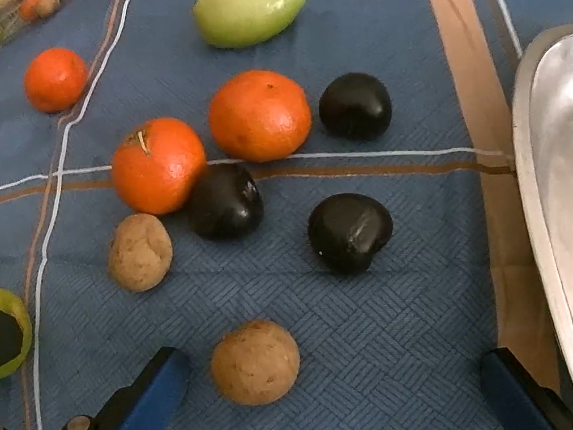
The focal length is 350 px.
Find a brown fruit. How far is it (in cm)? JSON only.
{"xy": [255, 361], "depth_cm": 8.6}
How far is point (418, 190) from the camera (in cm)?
11.3
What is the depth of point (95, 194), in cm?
11.5
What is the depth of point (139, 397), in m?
0.07
